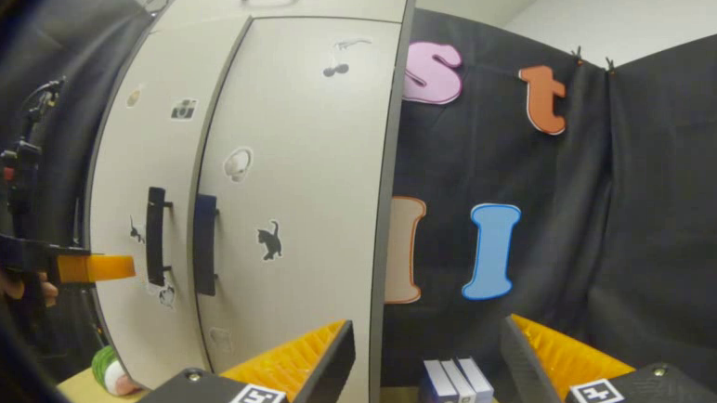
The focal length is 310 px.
**What's the depth of point (527, 6) in this frame in inches?**
approximately 54.6 inches

**How far away does point (247, 136) sit from the point where this was shot in inches?**
approximately 14.8 inches

**Find the depth of point (438, 378). Give it in inches.**
approximately 17.6 inches

**Point (275, 191) is how far from the camera in inches?**
approximately 14.7 inches

